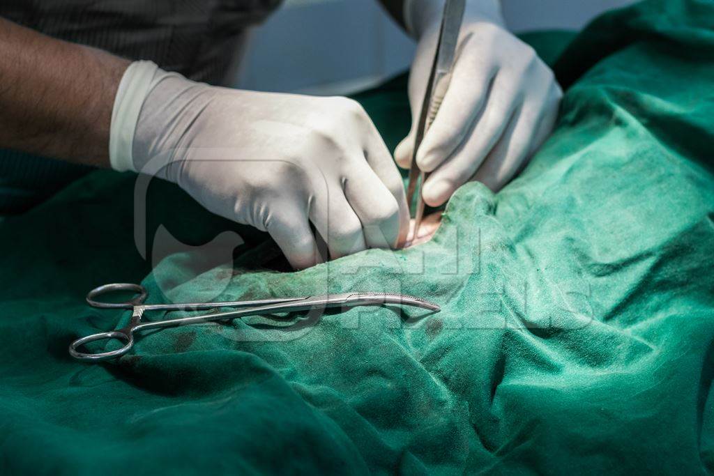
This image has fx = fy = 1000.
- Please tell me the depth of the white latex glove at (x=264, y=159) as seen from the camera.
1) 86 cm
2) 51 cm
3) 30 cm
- 2
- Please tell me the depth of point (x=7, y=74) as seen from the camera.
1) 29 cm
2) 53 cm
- 2
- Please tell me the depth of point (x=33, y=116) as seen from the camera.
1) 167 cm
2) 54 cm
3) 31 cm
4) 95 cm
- 2
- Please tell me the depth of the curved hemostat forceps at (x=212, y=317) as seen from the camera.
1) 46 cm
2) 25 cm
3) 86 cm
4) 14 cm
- 1
